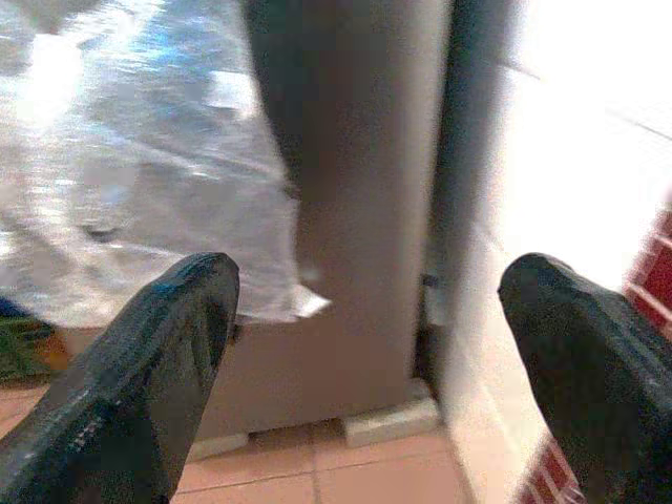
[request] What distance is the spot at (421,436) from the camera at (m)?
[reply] 0.870m.
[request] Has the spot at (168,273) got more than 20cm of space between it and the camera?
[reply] No.
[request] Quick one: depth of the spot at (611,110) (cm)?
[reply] 37.0cm.
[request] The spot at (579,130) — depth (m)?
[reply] 0.413m.
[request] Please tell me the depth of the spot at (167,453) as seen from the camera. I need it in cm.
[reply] 6.8cm.
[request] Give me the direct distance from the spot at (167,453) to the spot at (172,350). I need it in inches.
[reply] 0.7in.
